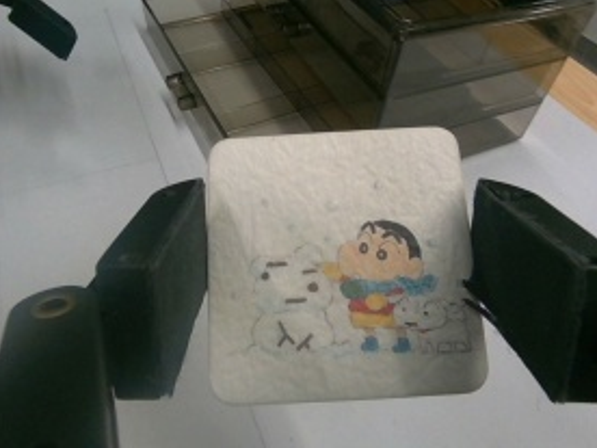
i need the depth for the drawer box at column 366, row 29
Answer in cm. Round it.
23 centimeters
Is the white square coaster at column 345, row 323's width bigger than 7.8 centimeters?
No
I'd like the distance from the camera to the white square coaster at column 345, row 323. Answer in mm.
82 millimeters
